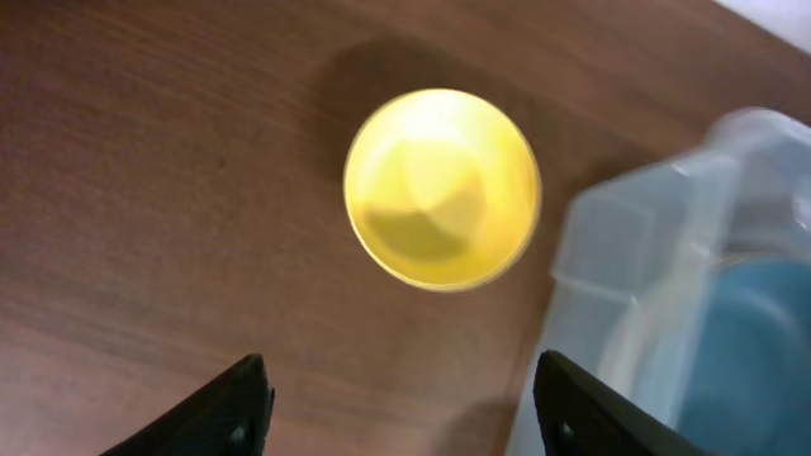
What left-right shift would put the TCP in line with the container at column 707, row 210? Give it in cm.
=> Right 13.2 centimeters
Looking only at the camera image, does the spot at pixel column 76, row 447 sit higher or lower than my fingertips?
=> Lower
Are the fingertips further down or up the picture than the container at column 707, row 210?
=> Down
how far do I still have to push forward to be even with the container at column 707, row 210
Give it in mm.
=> ~94 millimeters
